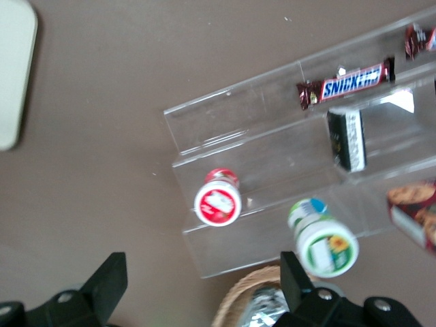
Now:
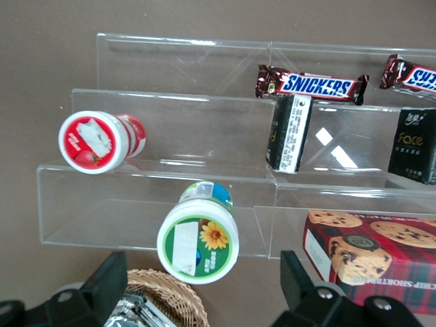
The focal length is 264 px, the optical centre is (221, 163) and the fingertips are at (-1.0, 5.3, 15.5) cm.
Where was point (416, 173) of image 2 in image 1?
out of view
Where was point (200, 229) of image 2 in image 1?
[327, 243]
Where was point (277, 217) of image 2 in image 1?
[363, 204]
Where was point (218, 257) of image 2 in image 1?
[345, 255]
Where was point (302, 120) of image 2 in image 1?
[358, 130]
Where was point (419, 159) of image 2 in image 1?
out of view
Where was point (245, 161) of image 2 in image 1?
[317, 167]
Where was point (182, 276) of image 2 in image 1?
[325, 274]
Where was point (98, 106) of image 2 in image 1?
[194, 170]
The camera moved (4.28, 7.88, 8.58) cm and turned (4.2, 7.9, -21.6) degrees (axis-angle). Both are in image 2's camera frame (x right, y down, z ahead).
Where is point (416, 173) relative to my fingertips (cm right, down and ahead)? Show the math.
Same point in image 1: out of view, so can't triangulate
Estimated depth ≈ 26.4 cm
Right of the camera ≈ 19.8 cm
Down from the camera ≈ 1.0 cm
Offset = (right, down, depth) - fingertips = (19.8, 1.0, 26.4) - (-1.0, 5.3, 15.5) = (20.8, -4.3, 10.9) cm
If I closed now, would that point be between the fingertips? no
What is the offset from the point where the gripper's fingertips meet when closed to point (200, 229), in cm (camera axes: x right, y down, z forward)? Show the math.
Same point in image 1: (327, 243)
Lens distortion: small
Corrected for the turn = (327, 243) rotated by (-4.2, -7.9, 21.6) degrees = (250, 288)
Parallax in y = 288 - 229 = 59 px
Pixels from centre = 288 - 163 = 125 px
Depth = (focal length × move down - pixels from centre × move ahead) / parallax = (264 × 7.88 - 125 × 8.58) / 59 = (2080.32 - 1072.5) / 59 = 1007.82 / 59 = 17.1 cm
Right of the camera = (x - centre x) × depth / focal length = (200 - 221) × 17.1 / 264 = -1.4 cm
Down from the camera = (y - centre y) × depth / focal length = (229 - 163) × 17.1 / 264 = 4.3 cm
Offset = (right, down, depth) - fingertips = (-1.4, 4.3, 17.1) - (-1.0, 5.3, 15.5) = (-0.4, -1.0, 1.6) cm
If I closed now, would that point be between the fingertips? no
